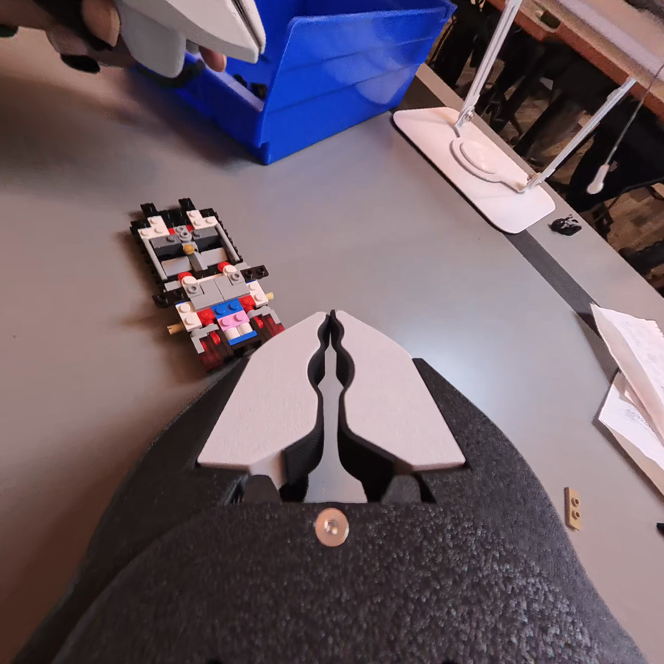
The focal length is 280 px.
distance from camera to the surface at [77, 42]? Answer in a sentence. As far as I can tell, the surface at [77, 42] is 16 centimetres from the camera.
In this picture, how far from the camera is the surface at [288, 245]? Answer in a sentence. The distance from the camera to the surface at [288, 245] is 22 centimetres.
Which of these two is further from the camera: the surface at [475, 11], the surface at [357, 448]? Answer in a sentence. Of the surface at [475, 11] and the surface at [357, 448], the one sitting further away is the surface at [475, 11].
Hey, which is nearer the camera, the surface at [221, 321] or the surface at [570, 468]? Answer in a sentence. Out of the surface at [221, 321] and the surface at [570, 468], closest to the camera is the surface at [221, 321].
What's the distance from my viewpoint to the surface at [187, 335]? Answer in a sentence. Looking through the camera, the surface at [187, 335] is about 17 centimetres away.
